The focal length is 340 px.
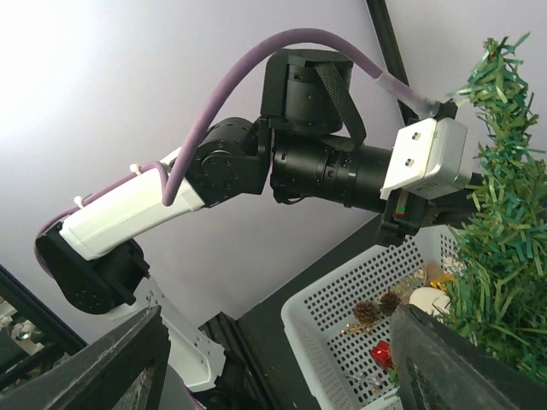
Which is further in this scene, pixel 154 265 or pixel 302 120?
pixel 154 265

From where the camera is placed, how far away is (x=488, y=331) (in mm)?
173

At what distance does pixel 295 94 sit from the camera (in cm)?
26.5

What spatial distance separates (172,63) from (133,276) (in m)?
0.443

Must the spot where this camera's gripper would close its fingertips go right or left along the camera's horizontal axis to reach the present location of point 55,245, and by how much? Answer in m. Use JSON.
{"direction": "left", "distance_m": 0.239}

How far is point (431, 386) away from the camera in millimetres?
75

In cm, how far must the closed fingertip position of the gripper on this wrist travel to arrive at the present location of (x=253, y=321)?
76.1

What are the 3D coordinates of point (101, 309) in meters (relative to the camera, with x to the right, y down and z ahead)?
(-0.209, 0.128, 0.410)

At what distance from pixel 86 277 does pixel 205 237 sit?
0.419 metres

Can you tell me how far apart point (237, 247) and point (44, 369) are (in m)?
0.832

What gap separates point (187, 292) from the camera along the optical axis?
827 mm

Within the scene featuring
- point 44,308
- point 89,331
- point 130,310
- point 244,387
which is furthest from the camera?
point 89,331

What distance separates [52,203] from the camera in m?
0.664

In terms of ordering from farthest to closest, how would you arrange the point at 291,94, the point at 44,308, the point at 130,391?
the point at 44,308 > the point at 291,94 > the point at 130,391

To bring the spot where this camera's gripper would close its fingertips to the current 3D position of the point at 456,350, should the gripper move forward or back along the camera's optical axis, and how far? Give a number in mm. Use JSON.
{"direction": "back", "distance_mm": 32}

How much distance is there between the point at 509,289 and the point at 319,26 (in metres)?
0.753

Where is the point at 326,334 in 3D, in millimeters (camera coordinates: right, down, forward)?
(112, 252, 655)

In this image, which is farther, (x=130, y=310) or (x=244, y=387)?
(x=244, y=387)

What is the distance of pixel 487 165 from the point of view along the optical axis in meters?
0.159

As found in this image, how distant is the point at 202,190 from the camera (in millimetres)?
314

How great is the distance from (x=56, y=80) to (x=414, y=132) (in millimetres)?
648

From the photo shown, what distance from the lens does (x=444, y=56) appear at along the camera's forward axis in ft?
2.462

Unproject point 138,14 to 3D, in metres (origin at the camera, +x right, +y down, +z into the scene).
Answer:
(-0.247, -0.360, 0.623)

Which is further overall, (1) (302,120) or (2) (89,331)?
(2) (89,331)

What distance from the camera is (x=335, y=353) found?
62.2 cm

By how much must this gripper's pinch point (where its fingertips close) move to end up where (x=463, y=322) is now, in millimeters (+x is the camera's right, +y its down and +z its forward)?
(98, 27, 76)

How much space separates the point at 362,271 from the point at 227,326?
372 mm
